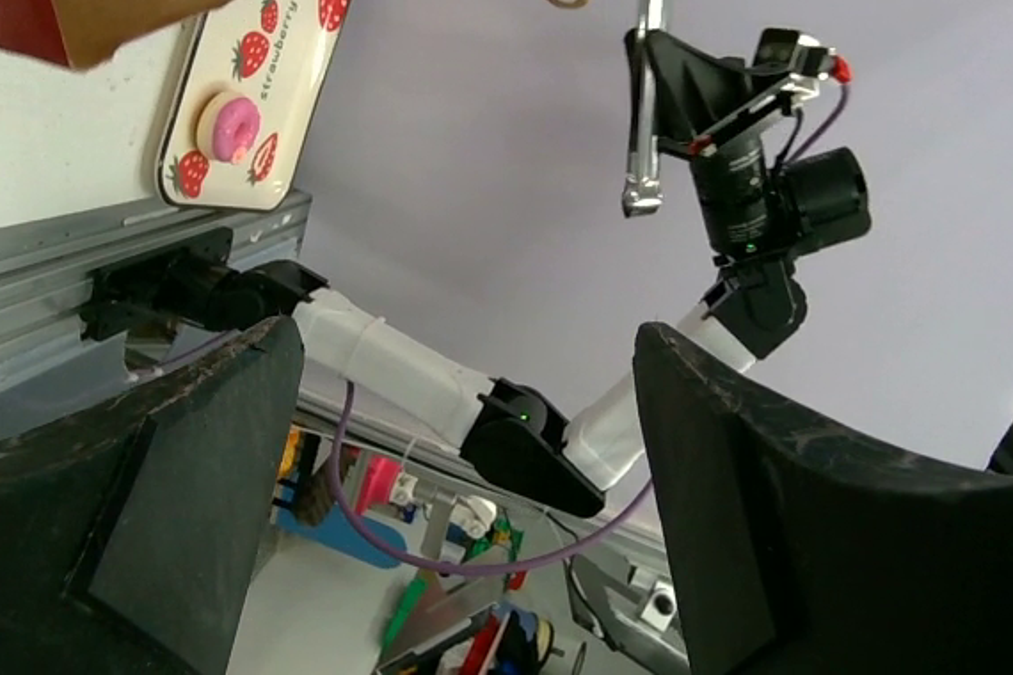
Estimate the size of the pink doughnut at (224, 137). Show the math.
True size ≈ 6.1 cm
Edges: (221, 160), (237, 96)
Apparent size = √((237 - 221)² + (160 - 96)²) = 66 px
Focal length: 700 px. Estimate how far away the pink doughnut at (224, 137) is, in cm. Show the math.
Distance = focal length × true size / apparent size = 700 × 6.1 / 66 = 64.7 cm
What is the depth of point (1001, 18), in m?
0.740
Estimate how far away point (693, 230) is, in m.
0.865
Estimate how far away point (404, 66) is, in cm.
88.6
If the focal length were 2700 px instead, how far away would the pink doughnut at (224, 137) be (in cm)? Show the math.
Distance = focal length × true size / apparent size = 2700 × 6.1 / 66 = 249.5 cm
